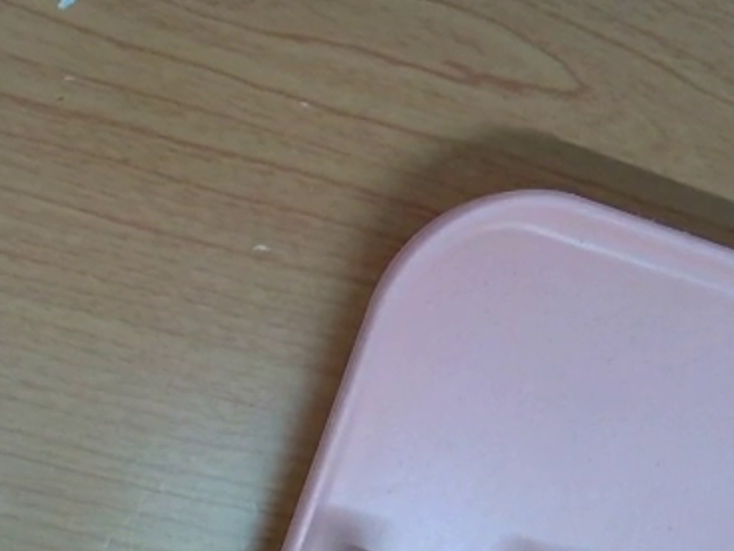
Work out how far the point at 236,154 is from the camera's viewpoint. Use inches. About 6in.
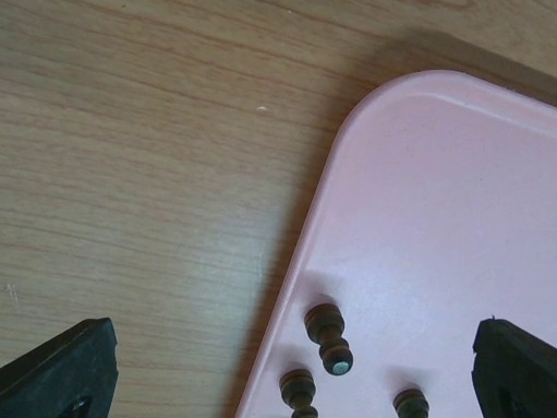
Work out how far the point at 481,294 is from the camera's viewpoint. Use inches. About 7in.
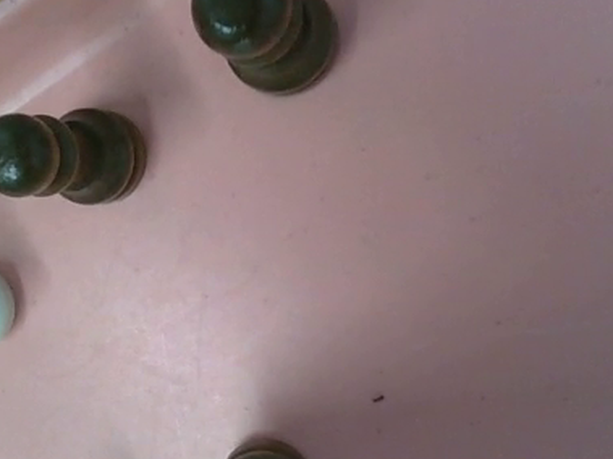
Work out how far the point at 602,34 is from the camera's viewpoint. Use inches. About 4in.
